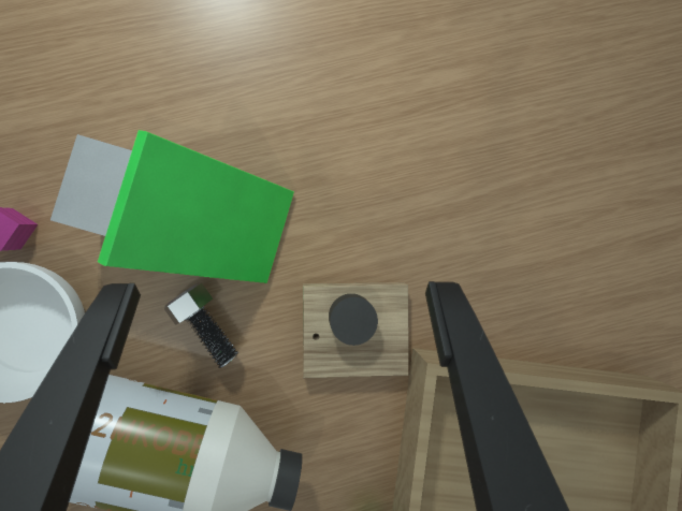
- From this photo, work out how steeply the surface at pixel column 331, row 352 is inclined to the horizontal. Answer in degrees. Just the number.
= 0
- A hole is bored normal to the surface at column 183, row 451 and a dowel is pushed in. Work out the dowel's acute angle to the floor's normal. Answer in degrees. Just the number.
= 33
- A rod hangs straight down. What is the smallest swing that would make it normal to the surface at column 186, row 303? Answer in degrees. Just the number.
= 1
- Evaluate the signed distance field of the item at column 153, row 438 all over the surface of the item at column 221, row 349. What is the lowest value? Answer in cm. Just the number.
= 1.8
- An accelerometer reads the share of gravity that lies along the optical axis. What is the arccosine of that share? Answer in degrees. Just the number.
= 7
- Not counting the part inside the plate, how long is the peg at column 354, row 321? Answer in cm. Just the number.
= 1.5
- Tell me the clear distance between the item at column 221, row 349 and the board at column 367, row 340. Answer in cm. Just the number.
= 4.1
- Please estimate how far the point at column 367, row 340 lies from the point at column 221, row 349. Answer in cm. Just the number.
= 9.3
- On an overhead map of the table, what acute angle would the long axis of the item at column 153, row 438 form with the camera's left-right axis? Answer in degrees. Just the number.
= 15
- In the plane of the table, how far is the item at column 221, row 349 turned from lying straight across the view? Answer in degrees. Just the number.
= 55
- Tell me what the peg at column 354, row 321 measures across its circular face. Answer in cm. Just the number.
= 3.0
